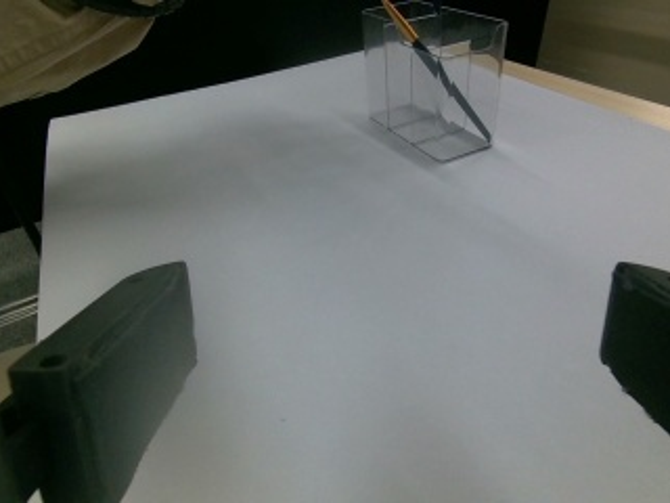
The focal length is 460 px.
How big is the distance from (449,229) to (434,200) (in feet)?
0.123

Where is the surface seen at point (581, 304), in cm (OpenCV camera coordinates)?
(13.3, 2.9, 23.8)

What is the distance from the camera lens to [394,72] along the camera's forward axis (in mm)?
386

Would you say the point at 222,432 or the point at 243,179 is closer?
the point at 222,432

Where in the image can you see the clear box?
(474, 63)

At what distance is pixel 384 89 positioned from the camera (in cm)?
41.3

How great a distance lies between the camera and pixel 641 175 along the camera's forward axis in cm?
33.1

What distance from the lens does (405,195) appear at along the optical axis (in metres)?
0.343

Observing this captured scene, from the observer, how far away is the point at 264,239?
12.48 inches

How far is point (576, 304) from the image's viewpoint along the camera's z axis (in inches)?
9.37

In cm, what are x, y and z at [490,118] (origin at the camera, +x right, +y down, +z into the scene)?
(12.9, -11.0, 36.8)

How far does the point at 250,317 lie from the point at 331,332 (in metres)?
0.049

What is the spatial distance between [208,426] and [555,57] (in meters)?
1.656

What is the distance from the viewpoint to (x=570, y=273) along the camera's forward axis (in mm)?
258

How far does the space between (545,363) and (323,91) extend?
1.404 feet

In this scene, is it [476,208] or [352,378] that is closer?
[352,378]

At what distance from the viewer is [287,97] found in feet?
1.767

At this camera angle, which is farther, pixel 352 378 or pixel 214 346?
pixel 214 346
